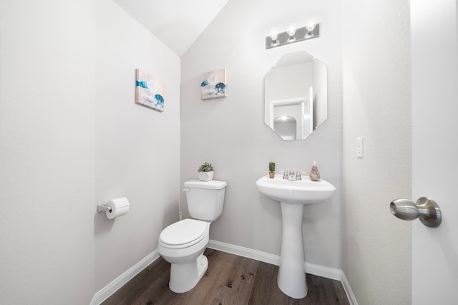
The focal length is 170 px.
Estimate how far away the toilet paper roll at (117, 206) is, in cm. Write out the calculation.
Edge pixels: (105, 204), (130, 204)
Physical size: about 16.8 cm
Apparent size = 130 - 105 = 25 px
Distance = focal length * physical size / apparent size = 170 * 16.8 / 25 = 114.2 cm
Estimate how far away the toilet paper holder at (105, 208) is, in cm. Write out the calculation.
Edge pixels: (97, 208), (112, 208)
Physical size: about 10.2 cm
Apparent size = 112 - 97 = 15 px
Distance = focal length * physical size / apparent size = 170 * 10.2 / 15 = 115.6 cm
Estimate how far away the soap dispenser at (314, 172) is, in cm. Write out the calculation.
Edge pixels: (315, 161), (315, 181)
Physical size: about 16.5 cm
Apparent size = 181 - 161 = 20 px
Distance = focal length * physical size / apparent size = 170 * 16.5 / 20 = 140.2 cm
